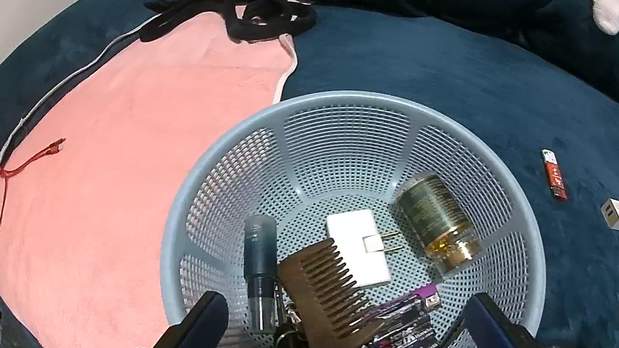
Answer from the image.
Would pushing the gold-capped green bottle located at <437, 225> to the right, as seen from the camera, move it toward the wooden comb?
No
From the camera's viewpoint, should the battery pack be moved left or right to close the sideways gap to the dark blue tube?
Left
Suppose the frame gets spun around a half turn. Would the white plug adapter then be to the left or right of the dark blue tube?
Left
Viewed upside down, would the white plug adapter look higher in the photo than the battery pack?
No
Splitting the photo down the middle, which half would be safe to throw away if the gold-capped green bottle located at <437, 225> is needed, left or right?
Left
